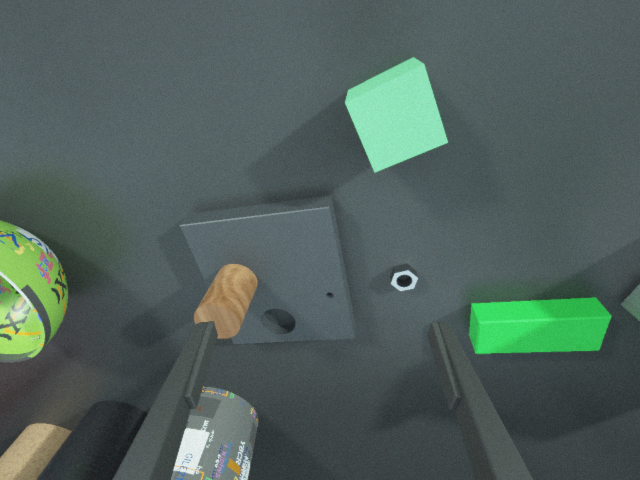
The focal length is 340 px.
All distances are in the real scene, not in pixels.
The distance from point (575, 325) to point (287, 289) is 6 inches.
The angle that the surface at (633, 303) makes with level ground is 77°.
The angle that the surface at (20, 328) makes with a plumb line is 24°.
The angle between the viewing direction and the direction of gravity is 33°.
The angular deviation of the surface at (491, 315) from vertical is 0°.
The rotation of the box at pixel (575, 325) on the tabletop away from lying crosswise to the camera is 10°.
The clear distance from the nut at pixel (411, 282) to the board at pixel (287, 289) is 1 inch.
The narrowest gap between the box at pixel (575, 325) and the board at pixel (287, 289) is 3 inches.
